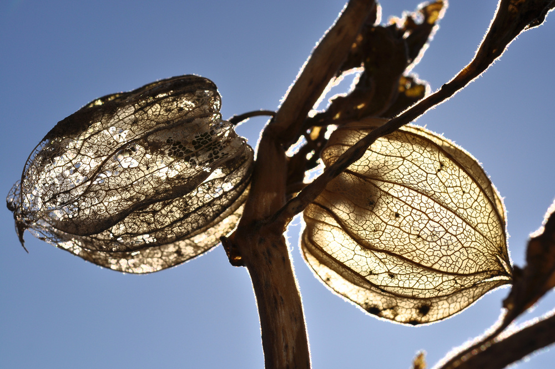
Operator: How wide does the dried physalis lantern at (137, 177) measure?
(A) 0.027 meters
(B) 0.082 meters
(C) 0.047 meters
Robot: A
